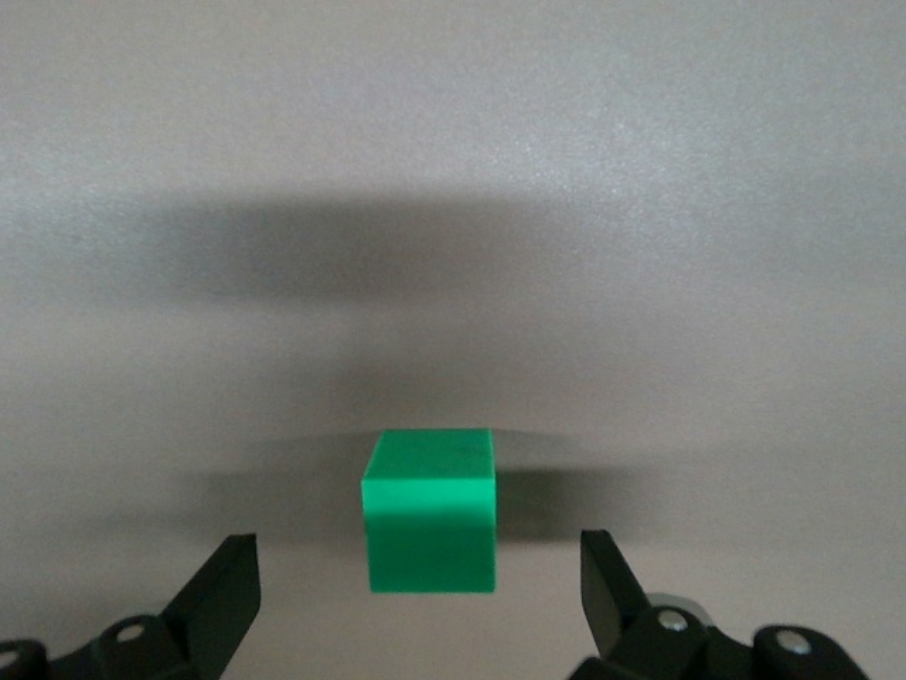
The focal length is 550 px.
- Work out how much the end effector should move sideways and vertically to point at the green cube @ (429, 485). Answer in m. Leave out the unit. Positive means left and up.
= (-0.004, 0.025)
